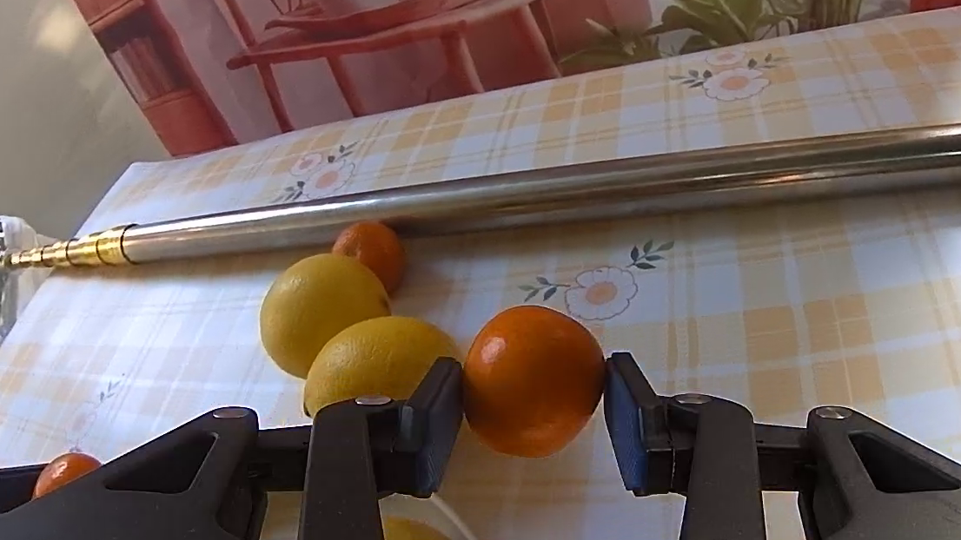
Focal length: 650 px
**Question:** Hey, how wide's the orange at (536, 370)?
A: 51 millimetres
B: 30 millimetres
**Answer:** B

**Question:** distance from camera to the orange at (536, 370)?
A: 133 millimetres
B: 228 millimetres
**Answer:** A

